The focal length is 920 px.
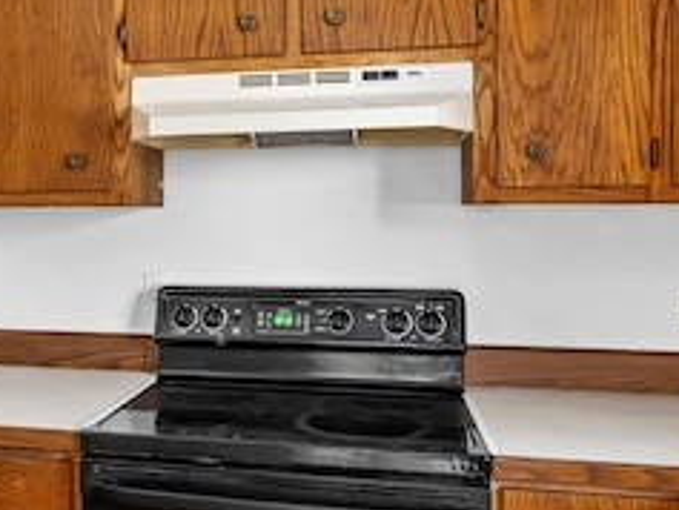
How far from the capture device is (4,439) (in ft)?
6.14

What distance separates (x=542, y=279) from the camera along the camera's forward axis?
7.99ft

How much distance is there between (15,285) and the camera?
2.56 metres

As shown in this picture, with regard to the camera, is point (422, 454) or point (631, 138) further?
point (631, 138)

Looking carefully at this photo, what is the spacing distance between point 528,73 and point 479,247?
49cm

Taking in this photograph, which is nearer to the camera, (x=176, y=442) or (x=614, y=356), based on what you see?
(x=176, y=442)

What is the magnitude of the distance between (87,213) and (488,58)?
1.14 metres

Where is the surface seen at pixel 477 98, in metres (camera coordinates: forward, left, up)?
(2.15, -0.29, 0.35)

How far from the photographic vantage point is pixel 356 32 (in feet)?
7.11

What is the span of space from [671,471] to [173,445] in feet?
2.97

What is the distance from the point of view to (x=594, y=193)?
7.12ft

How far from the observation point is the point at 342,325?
93.3 inches

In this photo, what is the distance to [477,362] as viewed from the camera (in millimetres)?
2430

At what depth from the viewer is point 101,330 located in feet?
8.31

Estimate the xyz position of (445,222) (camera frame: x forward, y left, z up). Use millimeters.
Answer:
(2436, -254, 87)

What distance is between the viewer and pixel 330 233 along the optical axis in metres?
2.46

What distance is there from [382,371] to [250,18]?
920 millimetres

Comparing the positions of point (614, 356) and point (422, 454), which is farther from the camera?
point (614, 356)

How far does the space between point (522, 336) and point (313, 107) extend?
81cm

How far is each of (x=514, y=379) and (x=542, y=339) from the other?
0.40ft

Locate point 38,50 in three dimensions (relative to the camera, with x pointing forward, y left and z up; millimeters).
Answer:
(2223, 760, 520)
